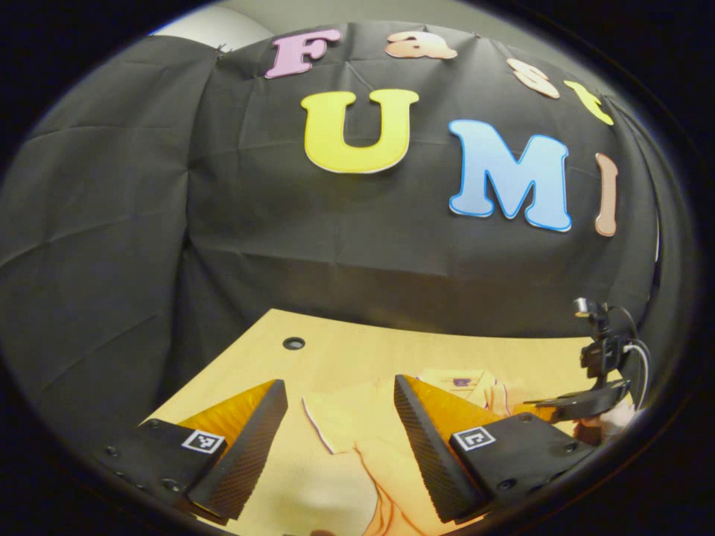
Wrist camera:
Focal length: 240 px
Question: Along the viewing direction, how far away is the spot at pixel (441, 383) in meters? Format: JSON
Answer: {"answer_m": 0.429}

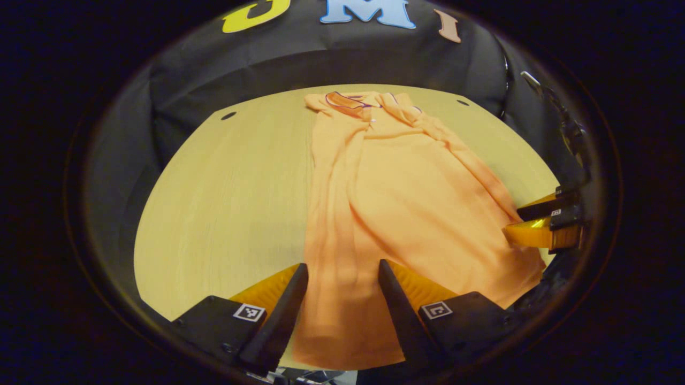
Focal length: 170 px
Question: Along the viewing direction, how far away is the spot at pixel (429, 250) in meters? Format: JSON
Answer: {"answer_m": 0.147}

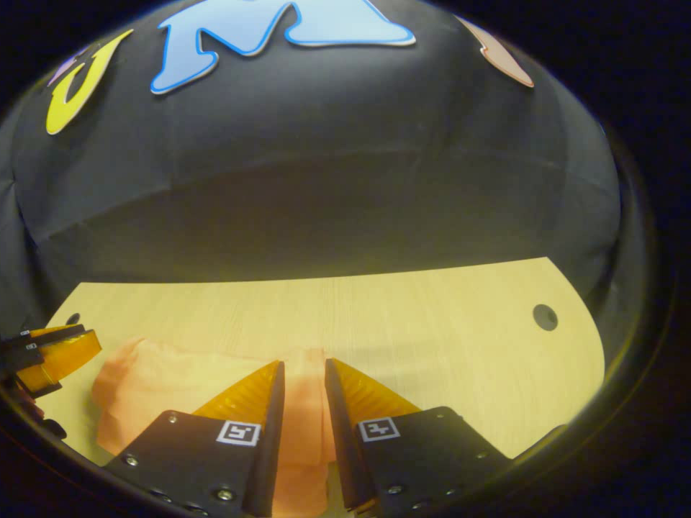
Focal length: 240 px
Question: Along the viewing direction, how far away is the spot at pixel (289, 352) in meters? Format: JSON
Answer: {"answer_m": 0.225}

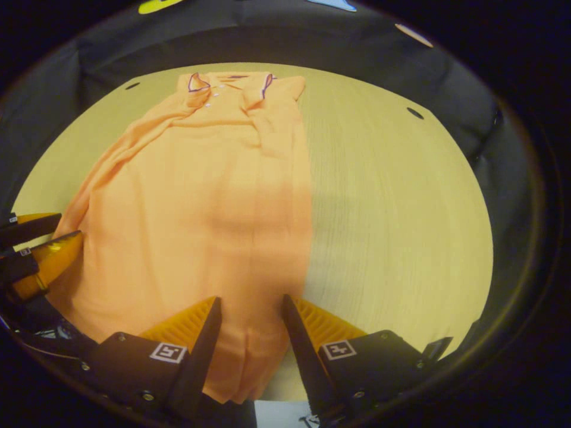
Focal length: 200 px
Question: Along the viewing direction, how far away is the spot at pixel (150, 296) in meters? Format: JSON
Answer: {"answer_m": 0.118}

